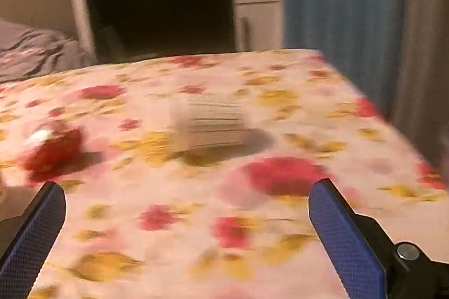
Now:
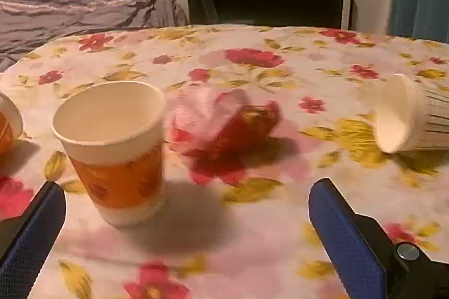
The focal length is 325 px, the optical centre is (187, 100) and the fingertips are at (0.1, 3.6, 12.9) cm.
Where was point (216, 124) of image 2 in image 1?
[36, 147]
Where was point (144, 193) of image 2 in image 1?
out of view
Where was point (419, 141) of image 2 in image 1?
[192, 142]
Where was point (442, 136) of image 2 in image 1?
[217, 134]
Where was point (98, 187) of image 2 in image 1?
out of view
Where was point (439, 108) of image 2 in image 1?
[208, 112]
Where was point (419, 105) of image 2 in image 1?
[181, 113]
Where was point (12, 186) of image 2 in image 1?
out of view
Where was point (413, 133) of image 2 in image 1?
[182, 136]
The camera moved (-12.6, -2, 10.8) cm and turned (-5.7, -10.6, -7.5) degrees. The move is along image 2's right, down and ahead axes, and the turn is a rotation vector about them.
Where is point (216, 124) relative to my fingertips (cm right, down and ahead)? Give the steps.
In image 1: (36, 147)
Lens distortion: too large to triangulate
Estimated depth ≈ 24.0 cm
Right of the camera = (x − centre x) × depth / focal length = (216 − 187) × 24.0 / 325 = 2.1 cm
Down from the camera = (y − centre y) × depth / focal length = (124 − 100) × 24.0 / 325 = 1.8 cm
Offset = (right, down, depth) − fingertips = (2.1, 1.8, 24.0) − (0.1, 3.6, 12.9) = (2.0, -1.8, 11.1) cm
Is that point where the fingertips would close? no
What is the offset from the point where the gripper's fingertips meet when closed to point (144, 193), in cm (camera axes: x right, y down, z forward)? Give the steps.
In image 1: out of view, so can't triangulate
Estimated depth ≈ 19.1 cm
Right of the camera ≈ -2.6 cm
Down from the camera ≈ 5.6 cm
Offset = (right, down, depth) − fingertips = (-2.6, 5.6, 19.1) − (0.1, 3.6, 12.9) = (-2.7, 2.0, 6.2) cm
Is that point where the fingertips would close? no
